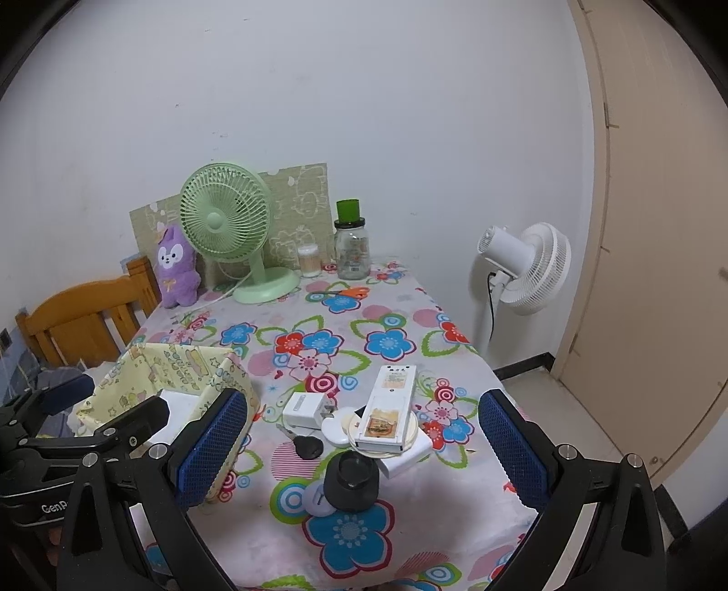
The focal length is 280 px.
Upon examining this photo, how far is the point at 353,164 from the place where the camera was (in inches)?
26.18

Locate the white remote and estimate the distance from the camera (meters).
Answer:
(391, 409), 0.263 meters

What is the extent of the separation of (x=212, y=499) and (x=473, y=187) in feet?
3.067

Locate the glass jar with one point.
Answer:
(352,252)

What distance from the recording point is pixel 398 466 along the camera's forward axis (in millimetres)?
241

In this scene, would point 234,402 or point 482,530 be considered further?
point 482,530

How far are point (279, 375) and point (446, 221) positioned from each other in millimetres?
659

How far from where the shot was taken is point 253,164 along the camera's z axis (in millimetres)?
612

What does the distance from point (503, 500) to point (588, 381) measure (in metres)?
1.210

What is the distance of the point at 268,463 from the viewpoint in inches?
10.64

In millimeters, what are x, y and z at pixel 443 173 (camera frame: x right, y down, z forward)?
(235, -398, 715)

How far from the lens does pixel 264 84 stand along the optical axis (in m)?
0.503

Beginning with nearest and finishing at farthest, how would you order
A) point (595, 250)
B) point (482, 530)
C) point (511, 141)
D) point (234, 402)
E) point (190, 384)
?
point (234, 402) < point (482, 530) < point (190, 384) < point (511, 141) < point (595, 250)

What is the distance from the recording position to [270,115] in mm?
553

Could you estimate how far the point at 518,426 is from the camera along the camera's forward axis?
0.255 ft

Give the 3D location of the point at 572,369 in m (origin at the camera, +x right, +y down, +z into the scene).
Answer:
(1.038, 0.285, 1.073)

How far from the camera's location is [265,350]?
0.453m

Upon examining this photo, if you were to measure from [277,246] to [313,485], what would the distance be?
0.636 meters

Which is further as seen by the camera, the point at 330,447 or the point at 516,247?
the point at 516,247
